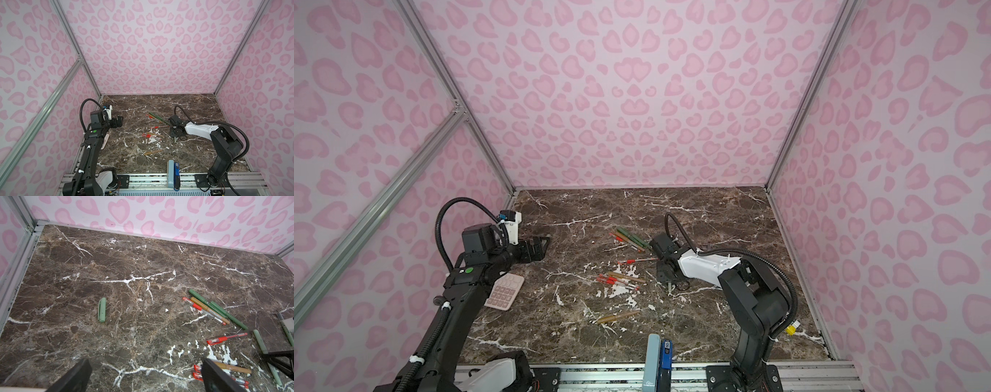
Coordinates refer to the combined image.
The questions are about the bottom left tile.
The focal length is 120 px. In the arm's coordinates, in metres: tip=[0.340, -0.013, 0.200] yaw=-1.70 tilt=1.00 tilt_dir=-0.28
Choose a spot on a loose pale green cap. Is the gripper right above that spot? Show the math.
Loose pale green cap: pixel (101, 310)
Spot straight below the gripper: (125, 366)
Error right in the picture ~ -0.067 m
Error up in the picture ~ 0.114 m
Picture right, in the arm's axes = (cos(yaw), sin(yaw)) = (cos(-1.70), sin(-1.70)) = (-0.129, -0.992)
Picture up, in the arm's axes = (-sin(yaw), cos(yaw)) = (0.992, -0.129)
Move = error right * picture right + error up * picture up = -0.067 * (-0.129, -0.992) + 0.114 * (0.992, -0.129) = (0.122, 0.052) m
New position = tip + move = (0.340, -0.013) + (0.122, 0.052) = (0.462, 0.039) m
Length of the move = sqrt(0.122**2 + 0.052**2) = 0.133 m
Lined up (within 0.02 m)? 0.133 >= 0.02, so no
